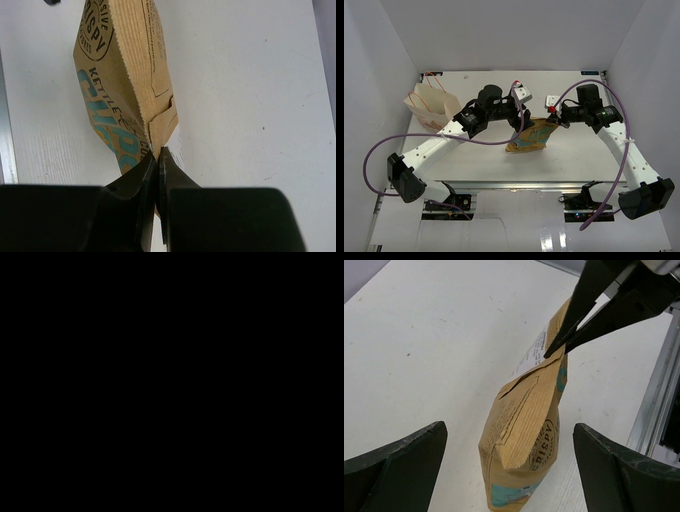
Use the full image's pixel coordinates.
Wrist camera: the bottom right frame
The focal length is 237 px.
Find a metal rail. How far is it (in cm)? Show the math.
Pixel: (666, 387)
Opposite edges: (652, 374), (677, 382)
Size in the image = √((677 - 652)² + (382 - 374)²) = 26 px
True size ≈ 5.2 cm
Depth = focal length · true size / size in the image = 237 · 5.2 / 26 = 47.4 cm
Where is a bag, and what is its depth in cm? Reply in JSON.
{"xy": [521, 452], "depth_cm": 14.4}
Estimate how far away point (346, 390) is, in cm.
47.1
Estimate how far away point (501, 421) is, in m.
0.179
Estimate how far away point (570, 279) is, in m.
0.588
